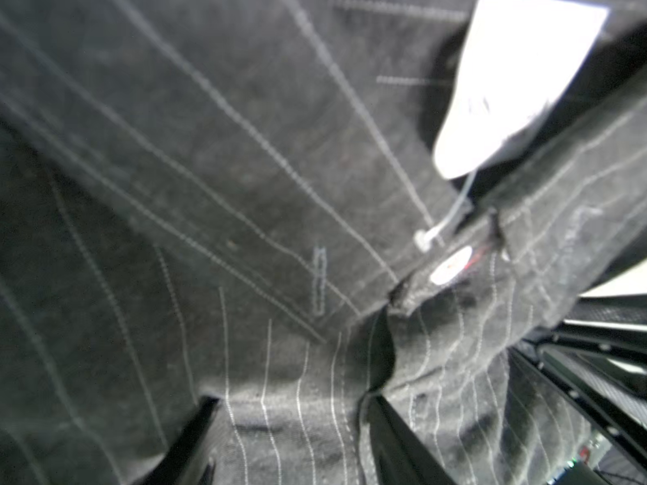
**Would you say the spot at (488, 103) sits under 5 centimetres away from the camera? Answer in JSON.**
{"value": false}

**How far does the spot at (30, 49) lie from the point of view of this shot, in centimeters? Answer in JSON.**
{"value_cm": 3.9}

**Given the spot at (351, 388) and the spot at (622, 114), return the one farther from the camera. Answer in JSON.**
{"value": "spot at (351, 388)"}

**Who is nearer to the camera, the spot at (43, 121) or the spot at (230, 384)? Answer in JSON.**
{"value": "spot at (43, 121)"}

**Give the depth of the spot at (616, 338) relative to the camera. I need it in centimeters. Answer in JSON.**
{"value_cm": 11.4}

